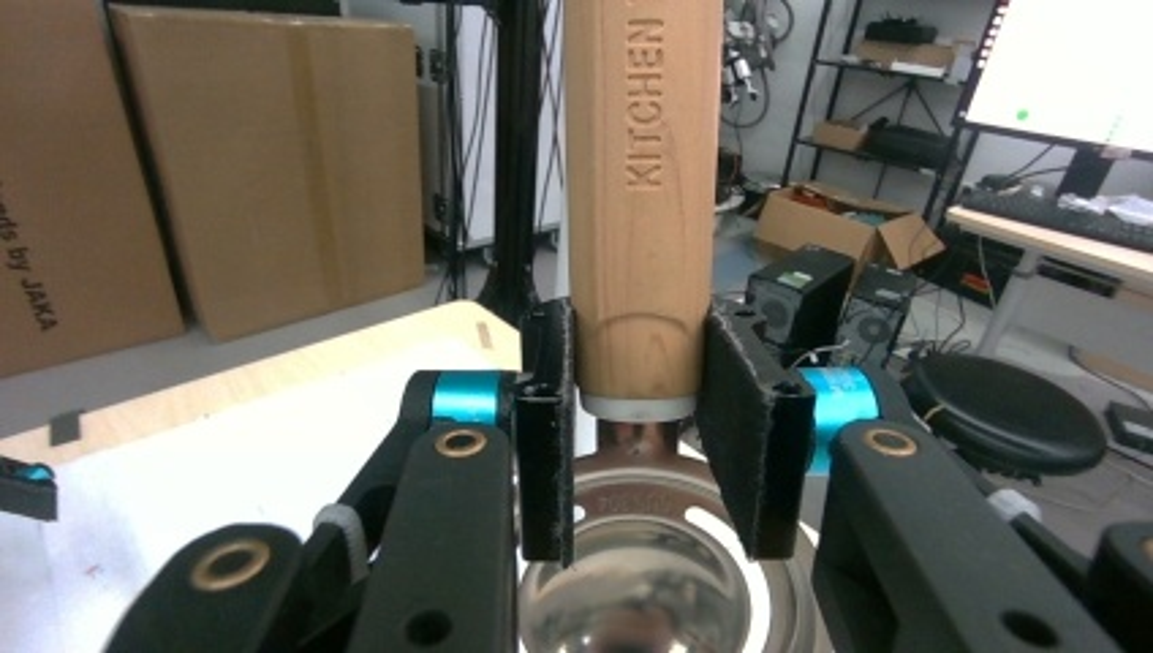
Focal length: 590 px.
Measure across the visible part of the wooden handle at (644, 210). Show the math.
Real size ≈ 2.3 cm
Edge pixels: (569, 210), (711, 210)
Size in pixels = 711 − 569 = 142 px
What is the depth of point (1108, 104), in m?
1.205
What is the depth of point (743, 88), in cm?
274.6
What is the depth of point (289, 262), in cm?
186.4
